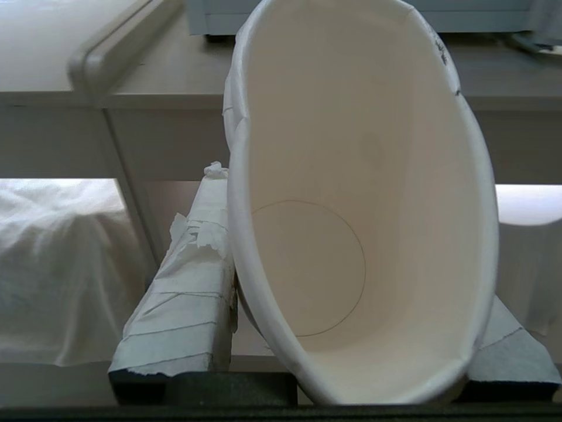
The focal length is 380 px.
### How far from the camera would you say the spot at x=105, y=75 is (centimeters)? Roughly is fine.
34 centimeters

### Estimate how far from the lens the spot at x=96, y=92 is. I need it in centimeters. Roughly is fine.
34 centimeters

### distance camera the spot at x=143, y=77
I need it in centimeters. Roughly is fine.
37 centimeters

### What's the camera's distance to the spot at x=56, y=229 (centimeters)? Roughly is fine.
64 centimeters

